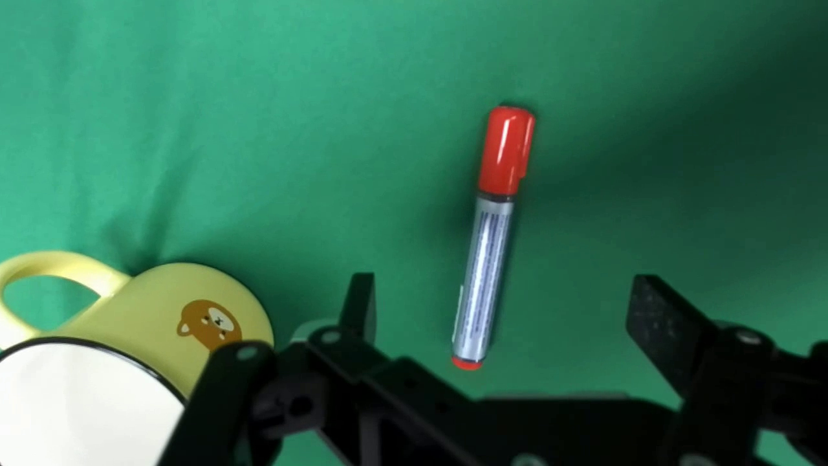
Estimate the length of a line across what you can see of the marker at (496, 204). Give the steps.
True span ≈ 12.9 cm
Endpoints: (469, 369), (513, 107)
Span in pixels = sqrt((513 - 469)^2 + (369 - 107)^2) = 266 px
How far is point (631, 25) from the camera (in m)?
0.193
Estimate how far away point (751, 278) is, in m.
0.225
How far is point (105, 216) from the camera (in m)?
0.244
